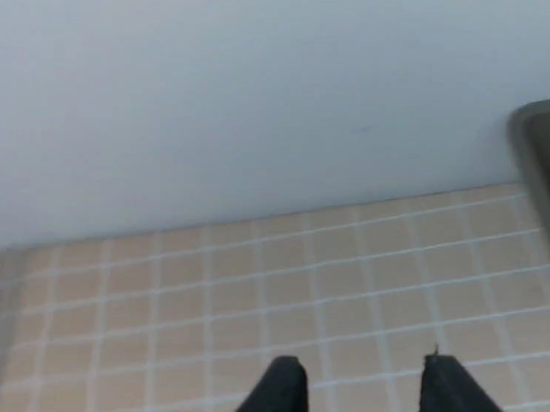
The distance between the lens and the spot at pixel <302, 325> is 54 centimetres.
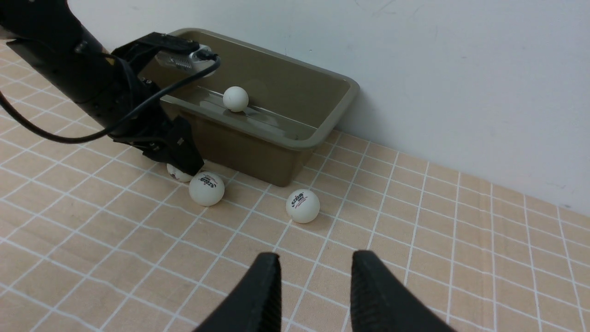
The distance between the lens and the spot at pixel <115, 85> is 39 centimetres.
